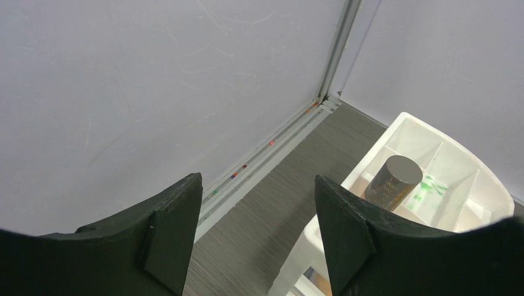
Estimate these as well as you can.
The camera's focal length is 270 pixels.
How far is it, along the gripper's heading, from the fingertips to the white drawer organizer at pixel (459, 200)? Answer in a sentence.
Counting only the direction the gripper points, the white drawer organizer at pixel (459, 200) is ahead of the jaw tips by 6.6 cm.
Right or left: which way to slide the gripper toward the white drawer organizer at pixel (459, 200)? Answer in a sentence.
Compared with the jaws, the white drawer organizer at pixel (459, 200) is off to the right.
